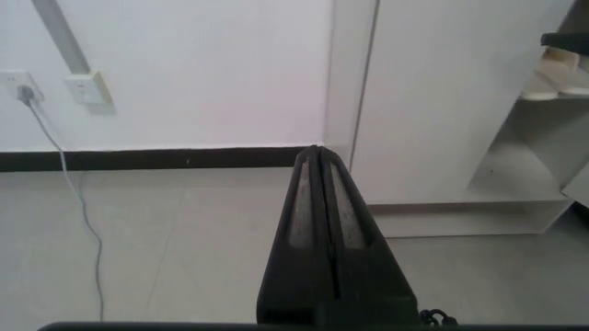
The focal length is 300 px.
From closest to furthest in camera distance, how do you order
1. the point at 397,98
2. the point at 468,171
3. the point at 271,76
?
1. the point at 397,98
2. the point at 468,171
3. the point at 271,76

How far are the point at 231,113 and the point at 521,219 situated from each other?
86.5 cm

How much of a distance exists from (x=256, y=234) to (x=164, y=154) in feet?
1.25

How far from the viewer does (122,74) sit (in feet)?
2.46

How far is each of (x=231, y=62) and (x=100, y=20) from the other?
0.979 ft

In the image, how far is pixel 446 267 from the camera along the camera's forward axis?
75.1 centimetres

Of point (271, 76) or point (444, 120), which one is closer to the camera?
point (444, 120)

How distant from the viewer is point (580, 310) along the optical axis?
2.231 feet

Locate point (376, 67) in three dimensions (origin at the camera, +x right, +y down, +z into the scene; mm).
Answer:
(132, -159, 461)

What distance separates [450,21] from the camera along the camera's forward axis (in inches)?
16.56

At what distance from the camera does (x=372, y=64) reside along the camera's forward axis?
0.46 meters

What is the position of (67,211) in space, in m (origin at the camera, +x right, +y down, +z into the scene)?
(-0.635, 0.116, 0.841)

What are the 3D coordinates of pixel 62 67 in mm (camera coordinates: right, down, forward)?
(-564, -252, 728)

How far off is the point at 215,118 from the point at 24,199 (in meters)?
0.61

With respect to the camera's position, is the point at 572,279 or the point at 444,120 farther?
the point at 572,279

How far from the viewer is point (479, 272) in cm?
74.1

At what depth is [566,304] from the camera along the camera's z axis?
2.257 ft

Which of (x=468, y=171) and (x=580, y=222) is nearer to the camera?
(x=468, y=171)

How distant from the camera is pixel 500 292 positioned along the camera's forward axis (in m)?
0.70

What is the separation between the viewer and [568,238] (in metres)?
0.81

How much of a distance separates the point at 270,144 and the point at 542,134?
727 mm

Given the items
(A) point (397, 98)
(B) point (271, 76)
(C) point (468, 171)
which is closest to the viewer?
(A) point (397, 98)

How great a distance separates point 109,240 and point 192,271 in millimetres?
252
